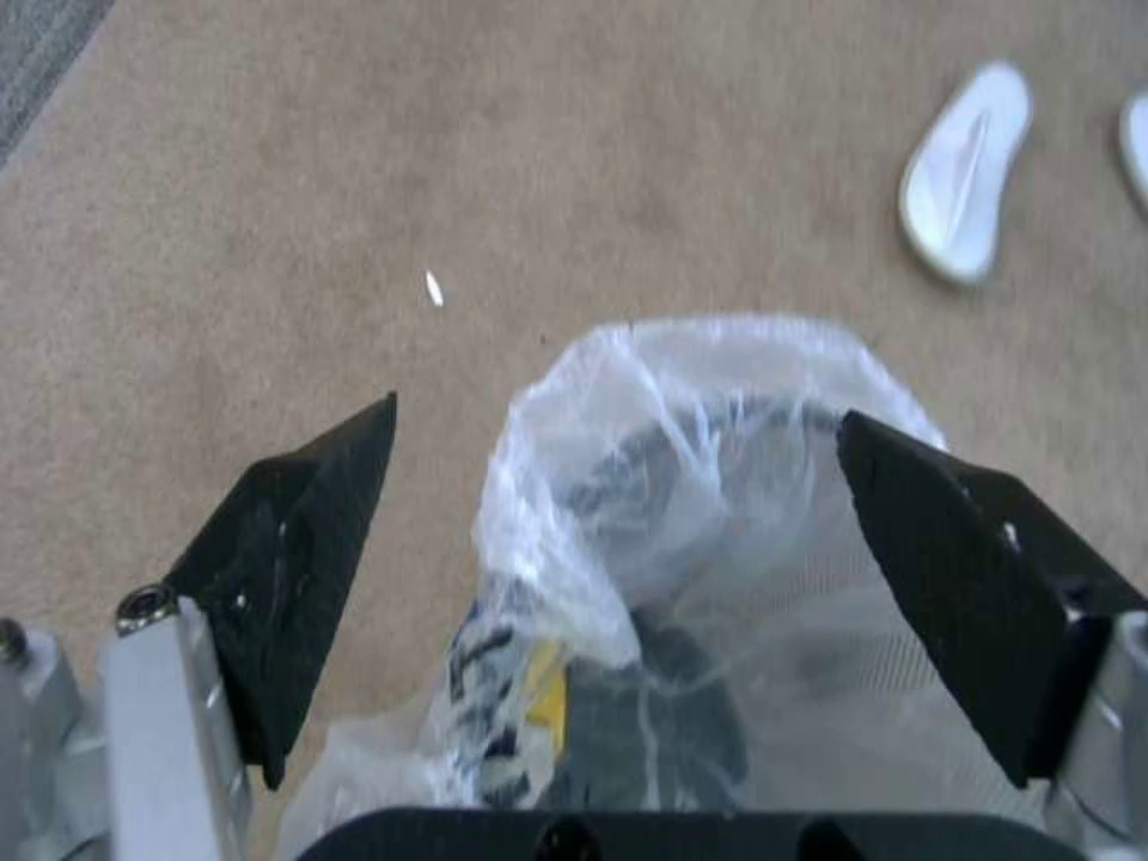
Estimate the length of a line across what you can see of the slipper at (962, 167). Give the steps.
Physical span ≈ 10.1 cm
Edge pixels: (913, 155), (1006, 179)
Apparent span = √((1006 - 913)² + (179 - 155)²) = 96 px
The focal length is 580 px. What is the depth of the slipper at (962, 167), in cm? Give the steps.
Depth = focal length · physical span / apparent span = 580 · 10.1 / 96 = 61.0 cm
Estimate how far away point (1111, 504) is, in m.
0.569
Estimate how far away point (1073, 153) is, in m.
0.696
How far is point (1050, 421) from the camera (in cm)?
58.5
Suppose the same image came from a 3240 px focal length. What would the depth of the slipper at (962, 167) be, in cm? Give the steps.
Depth = focal length · physical span / apparent span = 3240 · 10.1 / 96 = 340.9 cm
